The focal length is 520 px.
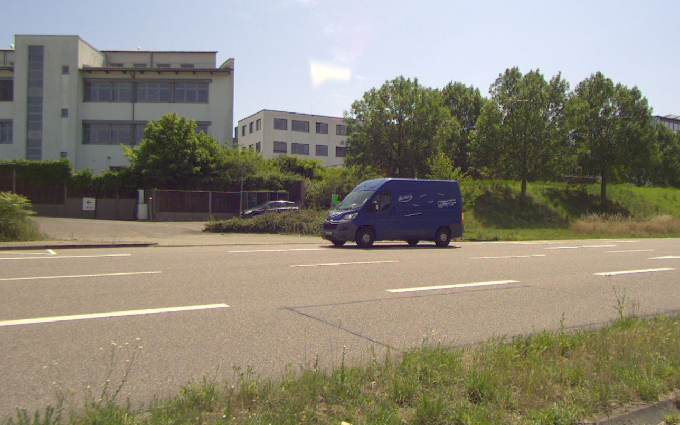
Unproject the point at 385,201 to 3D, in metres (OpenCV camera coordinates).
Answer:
(1.61, -0.36, 18.64)

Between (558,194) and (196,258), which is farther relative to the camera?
(558,194)

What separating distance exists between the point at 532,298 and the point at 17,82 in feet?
176

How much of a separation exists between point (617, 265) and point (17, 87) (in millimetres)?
52724

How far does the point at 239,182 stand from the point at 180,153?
5070 millimetres

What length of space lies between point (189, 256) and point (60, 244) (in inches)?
238

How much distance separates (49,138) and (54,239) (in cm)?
3750

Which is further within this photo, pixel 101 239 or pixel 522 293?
pixel 101 239

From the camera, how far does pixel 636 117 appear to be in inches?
1721

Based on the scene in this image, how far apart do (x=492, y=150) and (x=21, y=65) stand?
148 ft

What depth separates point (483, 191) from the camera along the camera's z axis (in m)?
40.3

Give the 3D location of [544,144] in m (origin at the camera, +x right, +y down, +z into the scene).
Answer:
(15.33, -4.94, 39.71)

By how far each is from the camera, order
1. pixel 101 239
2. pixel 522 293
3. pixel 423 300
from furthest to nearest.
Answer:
1. pixel 101 239
2. pixel 522 293
3. pixel 423 300

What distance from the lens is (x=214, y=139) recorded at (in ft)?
133

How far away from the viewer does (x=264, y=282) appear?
892 centimetres

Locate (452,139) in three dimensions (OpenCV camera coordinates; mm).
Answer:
(9219, -5769, 43002)

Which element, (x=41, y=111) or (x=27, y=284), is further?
(x=41, y=111)

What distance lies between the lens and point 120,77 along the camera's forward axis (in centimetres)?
4973

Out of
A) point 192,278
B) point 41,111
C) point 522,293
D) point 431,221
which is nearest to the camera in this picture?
point 522,293

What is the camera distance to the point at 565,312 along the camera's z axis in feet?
23.3

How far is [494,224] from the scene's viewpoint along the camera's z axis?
98.4 ft

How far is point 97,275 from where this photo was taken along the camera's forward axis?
9.24 metres

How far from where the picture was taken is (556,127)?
1452 inches
